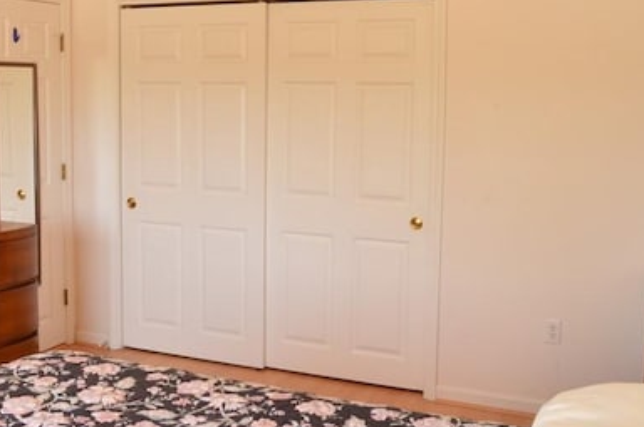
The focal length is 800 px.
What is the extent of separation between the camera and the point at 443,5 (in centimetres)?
381

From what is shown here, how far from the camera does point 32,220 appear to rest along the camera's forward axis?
4.32 meters

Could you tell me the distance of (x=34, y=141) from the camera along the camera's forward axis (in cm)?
428

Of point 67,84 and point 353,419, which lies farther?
point 67,84

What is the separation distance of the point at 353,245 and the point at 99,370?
1.85 meters

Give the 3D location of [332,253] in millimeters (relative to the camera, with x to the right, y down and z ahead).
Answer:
(54, 209, 4209)

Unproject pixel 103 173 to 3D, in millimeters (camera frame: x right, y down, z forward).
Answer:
(-1279, -234, 4570)

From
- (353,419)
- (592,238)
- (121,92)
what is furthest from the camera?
(121,92)

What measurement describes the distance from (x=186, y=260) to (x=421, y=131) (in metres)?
1.53

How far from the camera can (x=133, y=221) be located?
4.59 metres

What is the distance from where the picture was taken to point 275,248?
4318 millimetres

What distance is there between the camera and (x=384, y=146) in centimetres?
404

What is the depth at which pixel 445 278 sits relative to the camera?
4.00 m

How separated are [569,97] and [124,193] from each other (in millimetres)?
2462

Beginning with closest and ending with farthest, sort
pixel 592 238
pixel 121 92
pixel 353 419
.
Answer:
pixel 353 419 < pixel 592 238 < pixel 121 92

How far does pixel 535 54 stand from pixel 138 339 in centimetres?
272

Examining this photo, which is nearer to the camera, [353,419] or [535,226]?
[353,419]

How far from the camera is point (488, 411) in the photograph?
3959mm

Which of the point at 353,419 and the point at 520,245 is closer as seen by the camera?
the point at 353,419

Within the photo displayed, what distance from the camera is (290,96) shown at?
4.17 metres

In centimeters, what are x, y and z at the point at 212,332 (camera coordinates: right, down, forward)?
(-62, 67, 452)

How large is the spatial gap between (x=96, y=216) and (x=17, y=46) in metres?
1.10

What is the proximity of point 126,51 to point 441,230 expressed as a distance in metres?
2.03
